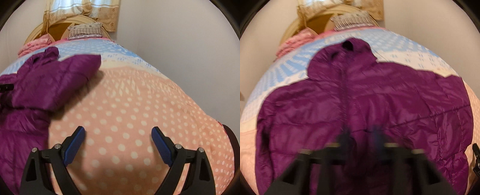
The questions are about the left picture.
### Which is closer: the striped pillow at (85, 32), the bedspread at (135, 105)?
The bedspread.

### If you measured straight from the bedspread at (135, 105) to pixel (132, 50) with a ruler, what would you get (centimetres)? Round it.
188cm.

### Can you tell me which is farther away, the plain wall at (180, 45) or pixel (77, 31)?
Pixel (77, 31).

### What's farther from the viewpoint: pixel (85, 111) or pixel (83, 152)?
Pixel (85, 111).

### Check which of pixel (167, 129) and pixel (113, 56) is farther from the camera.
Pixel (113, 56).

### What's the straight distance from the plain wall at (180, 45) over to the striped pillow at (85, 32) (centimetres)? Round it.
131cm.

### Which one is less deep in the scene, pixel (140, 179) or pixel (132, 50)?
Pixel (140, 179).

